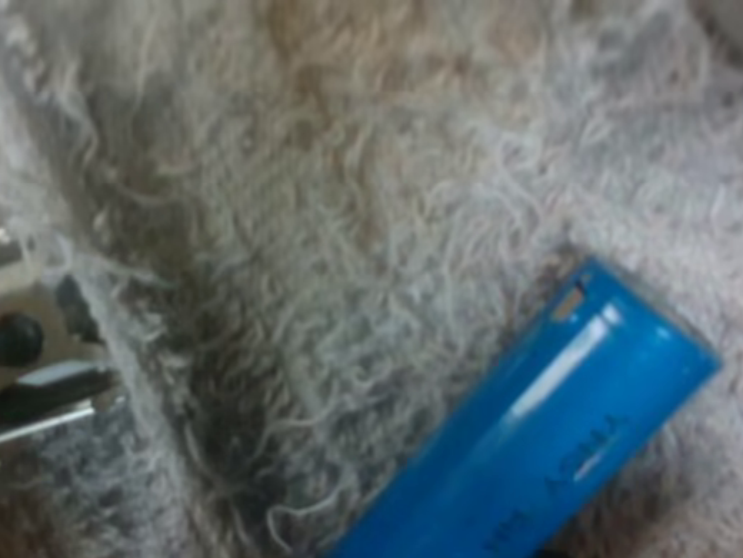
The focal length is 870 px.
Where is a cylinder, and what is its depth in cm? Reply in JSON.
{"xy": [606, 364], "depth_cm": 8.6}
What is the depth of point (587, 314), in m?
0.09
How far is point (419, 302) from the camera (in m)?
0.10
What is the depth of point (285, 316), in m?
0.10
